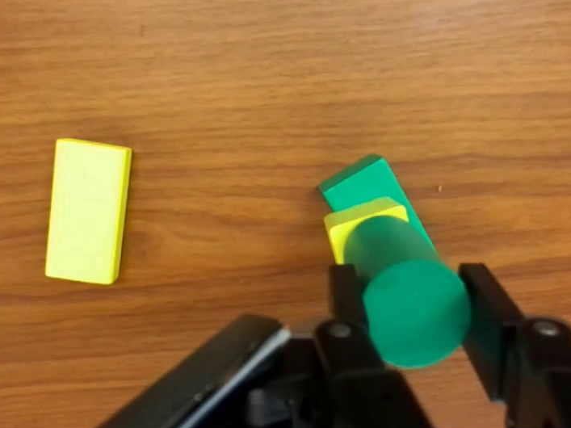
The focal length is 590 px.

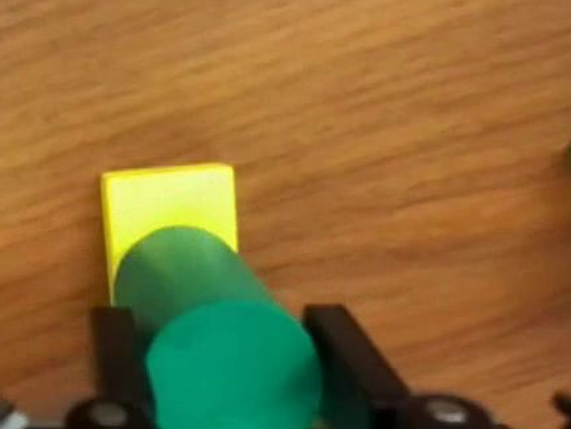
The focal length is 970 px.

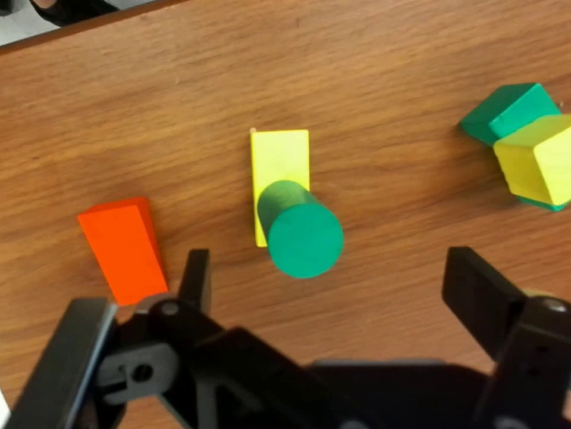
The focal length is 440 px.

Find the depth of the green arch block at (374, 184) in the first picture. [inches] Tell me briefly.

Around 9.3 inches.

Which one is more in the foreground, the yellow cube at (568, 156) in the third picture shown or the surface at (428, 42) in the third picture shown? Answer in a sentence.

The yellow cube at (568, 156) in the third picture shown is closer to the camera.

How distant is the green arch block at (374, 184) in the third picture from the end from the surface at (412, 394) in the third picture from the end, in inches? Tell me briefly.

5.8 inches

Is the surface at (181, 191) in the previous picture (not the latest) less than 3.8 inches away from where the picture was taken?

no

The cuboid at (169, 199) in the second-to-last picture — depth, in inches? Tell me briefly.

8.6 inches or so.

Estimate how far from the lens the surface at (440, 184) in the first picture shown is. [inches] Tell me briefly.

It's 10.5 inches away.

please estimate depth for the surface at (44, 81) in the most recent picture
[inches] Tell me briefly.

I'd estimate 8.4 inches.

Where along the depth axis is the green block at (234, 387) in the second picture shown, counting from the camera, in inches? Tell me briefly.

About 6.3 inches.

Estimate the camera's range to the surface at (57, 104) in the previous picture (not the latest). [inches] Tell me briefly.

Approximately 8.7 inches.

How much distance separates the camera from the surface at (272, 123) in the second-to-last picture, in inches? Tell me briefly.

Estimated at 9.2 inches.

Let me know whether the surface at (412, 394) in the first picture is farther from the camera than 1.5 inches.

yes

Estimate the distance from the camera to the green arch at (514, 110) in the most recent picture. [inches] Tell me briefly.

It's 8.3 inches away.

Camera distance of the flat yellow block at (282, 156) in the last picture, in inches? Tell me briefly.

I'd estimate 8.8 inches.

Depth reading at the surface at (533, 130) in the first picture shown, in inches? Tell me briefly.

That's 10.3 inches.

